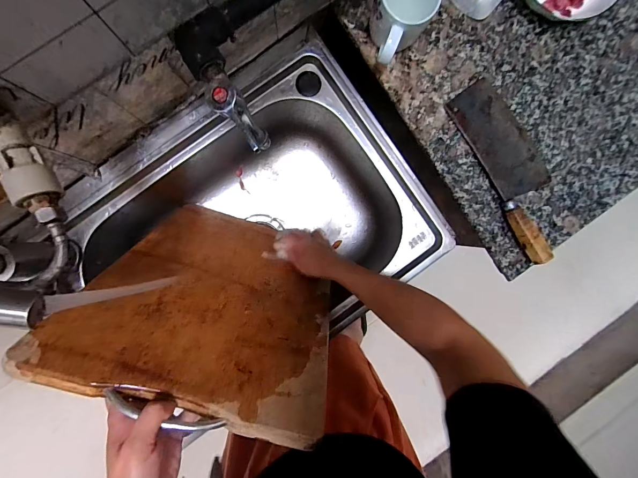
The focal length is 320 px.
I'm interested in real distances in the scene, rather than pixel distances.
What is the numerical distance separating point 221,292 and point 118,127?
0.248 meters

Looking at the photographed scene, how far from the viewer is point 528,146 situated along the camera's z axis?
48.4 cm

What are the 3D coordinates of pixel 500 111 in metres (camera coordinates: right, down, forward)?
(0.270, -0.190, 0.483)

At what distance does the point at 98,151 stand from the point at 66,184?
67 millimetres

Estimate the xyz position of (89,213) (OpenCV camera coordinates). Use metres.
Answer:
(-0.328, -0.036, 0.463)

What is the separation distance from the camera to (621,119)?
0.503 metres

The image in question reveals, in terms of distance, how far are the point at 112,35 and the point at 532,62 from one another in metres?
0.553

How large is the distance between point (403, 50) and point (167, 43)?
31.6 centimetres

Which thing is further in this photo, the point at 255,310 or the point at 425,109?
the point at 425,109

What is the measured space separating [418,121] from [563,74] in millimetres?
238

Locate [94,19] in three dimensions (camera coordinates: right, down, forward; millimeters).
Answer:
(-183, -179, 264)

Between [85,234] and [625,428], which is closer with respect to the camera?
[85,234]

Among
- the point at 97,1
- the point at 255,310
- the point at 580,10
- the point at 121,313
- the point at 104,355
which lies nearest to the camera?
the point at 97,1

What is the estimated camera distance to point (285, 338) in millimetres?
402

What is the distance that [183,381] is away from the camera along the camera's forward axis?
31.3 cm

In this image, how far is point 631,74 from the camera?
1.655 feet

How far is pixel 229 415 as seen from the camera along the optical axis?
30.1 cm

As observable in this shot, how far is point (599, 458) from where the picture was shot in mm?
1004

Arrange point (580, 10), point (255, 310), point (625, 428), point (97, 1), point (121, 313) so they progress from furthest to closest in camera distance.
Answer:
point (625, 428)
point (580, 10)
point (255, 310)
point (121, 313)
point (97, 1)

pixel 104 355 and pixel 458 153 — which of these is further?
pixel 458 153

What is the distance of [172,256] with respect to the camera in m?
0.467

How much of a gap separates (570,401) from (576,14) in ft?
4.199

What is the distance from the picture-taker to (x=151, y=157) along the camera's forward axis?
463 mm
